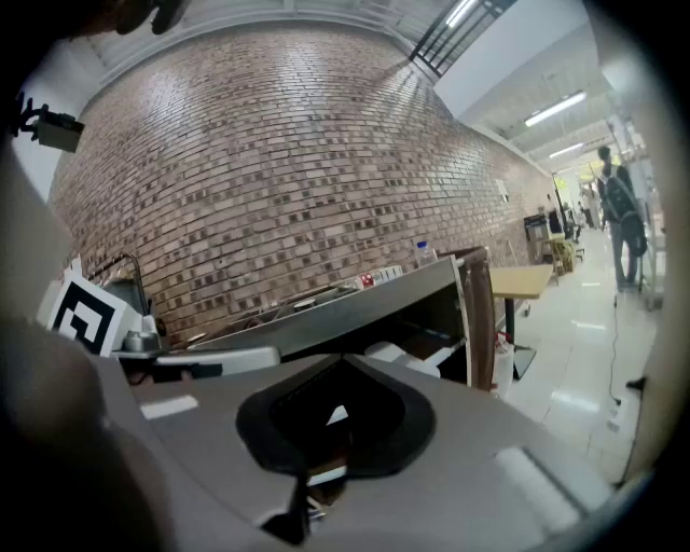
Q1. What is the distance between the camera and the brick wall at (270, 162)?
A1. 78.4cm

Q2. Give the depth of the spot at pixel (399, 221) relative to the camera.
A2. 100.5cm

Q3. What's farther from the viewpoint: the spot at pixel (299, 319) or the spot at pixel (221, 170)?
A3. The spot at pixel (221, 170)

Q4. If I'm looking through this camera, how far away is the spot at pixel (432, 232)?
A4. 108.4cm

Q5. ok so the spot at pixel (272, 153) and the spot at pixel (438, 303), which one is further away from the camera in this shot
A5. The spot at pixel (272, 153)

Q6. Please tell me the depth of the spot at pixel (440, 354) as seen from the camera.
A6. 47.5cm

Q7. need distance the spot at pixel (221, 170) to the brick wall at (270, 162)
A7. 29.1cm

